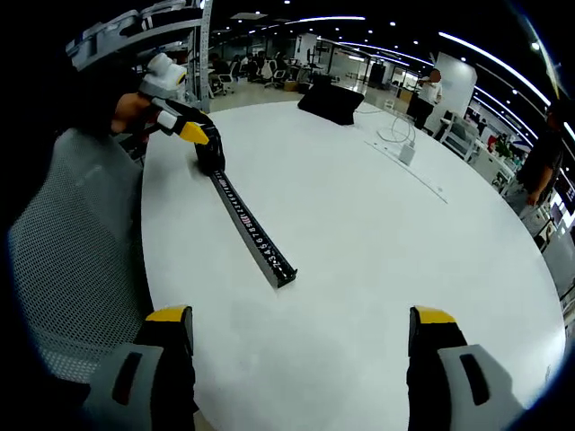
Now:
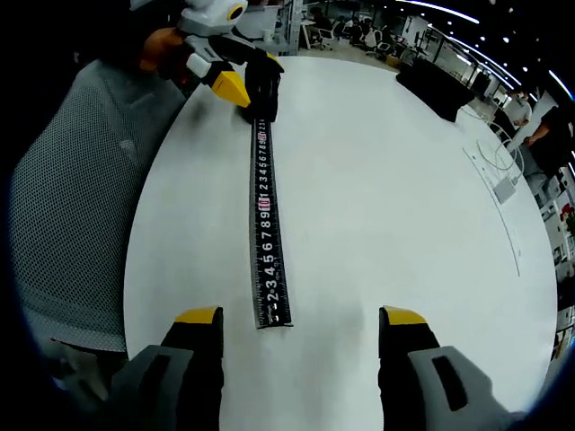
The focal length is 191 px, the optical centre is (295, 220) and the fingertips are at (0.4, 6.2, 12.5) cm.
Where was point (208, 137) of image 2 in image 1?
[179, 190]
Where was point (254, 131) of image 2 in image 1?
[215, 179]
